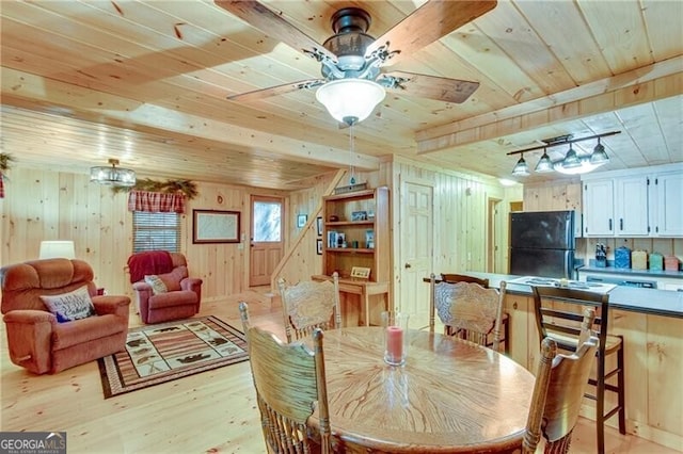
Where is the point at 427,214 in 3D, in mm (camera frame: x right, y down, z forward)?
(1206, -172, 4688)

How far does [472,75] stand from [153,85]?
2.05 metres

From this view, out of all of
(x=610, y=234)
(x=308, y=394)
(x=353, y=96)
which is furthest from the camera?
(x=610, y=234)

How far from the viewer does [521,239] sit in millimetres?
5023

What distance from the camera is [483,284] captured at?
86.6 inches

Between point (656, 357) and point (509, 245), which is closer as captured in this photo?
point (656, 357)

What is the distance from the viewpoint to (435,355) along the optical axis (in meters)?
1.63

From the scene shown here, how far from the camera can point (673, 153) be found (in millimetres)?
3656

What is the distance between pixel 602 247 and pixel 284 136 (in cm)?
473

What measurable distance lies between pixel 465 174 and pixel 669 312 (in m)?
3.71

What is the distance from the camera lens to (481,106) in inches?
101

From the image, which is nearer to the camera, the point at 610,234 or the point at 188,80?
the point at 188,80

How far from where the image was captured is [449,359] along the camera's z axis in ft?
5.17

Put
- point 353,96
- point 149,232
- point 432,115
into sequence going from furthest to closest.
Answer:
1. point 149,232
2. point 432,115
3. point 353,96

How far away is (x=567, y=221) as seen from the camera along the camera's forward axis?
15.0 feet

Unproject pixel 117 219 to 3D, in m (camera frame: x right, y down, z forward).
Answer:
(-3.72, -0.13, 5.56)

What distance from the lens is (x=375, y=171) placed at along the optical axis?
4.35 metres

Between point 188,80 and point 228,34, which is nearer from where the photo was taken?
point 228,34

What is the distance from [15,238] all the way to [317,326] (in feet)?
16.9

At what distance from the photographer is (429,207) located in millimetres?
4723

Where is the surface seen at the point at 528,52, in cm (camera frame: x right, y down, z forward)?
(100, -93, 179)

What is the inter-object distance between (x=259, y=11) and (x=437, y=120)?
2187 millimetres

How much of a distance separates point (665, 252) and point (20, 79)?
264 inches
